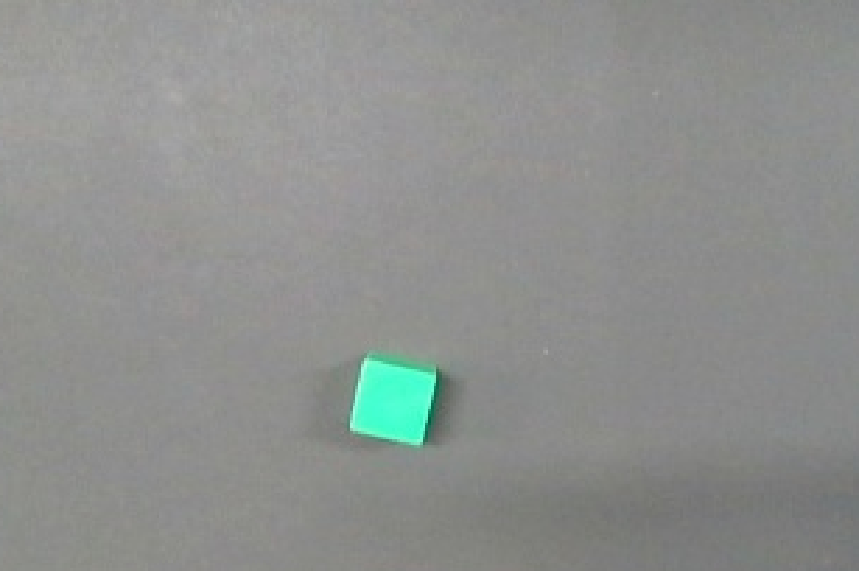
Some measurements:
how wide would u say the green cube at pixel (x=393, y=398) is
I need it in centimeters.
3.8 centimetres
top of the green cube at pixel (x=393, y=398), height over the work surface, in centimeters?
2.7 centimetres
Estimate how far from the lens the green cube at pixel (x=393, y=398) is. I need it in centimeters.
53.0 centimetres
